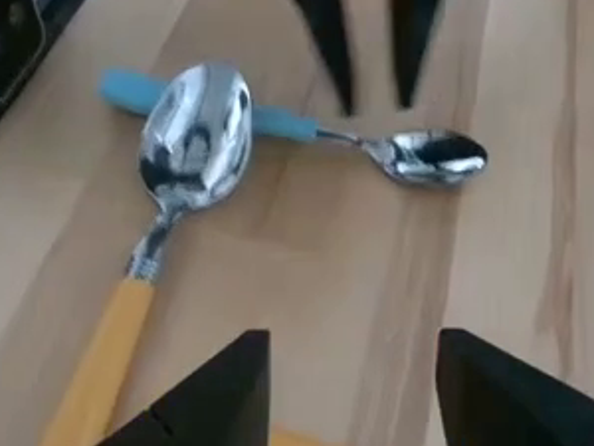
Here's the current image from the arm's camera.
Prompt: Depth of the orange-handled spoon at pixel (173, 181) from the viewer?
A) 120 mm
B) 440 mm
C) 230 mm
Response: C) 230 mm

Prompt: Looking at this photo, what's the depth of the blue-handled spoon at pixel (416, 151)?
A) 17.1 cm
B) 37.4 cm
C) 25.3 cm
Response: C) 25.3 cm

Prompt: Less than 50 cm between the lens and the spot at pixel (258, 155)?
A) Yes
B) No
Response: A) Yes

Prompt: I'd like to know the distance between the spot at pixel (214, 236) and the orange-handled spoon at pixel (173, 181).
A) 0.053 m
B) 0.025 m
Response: B) 0.025 m

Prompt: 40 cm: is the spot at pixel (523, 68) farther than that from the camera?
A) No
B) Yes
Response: A) No

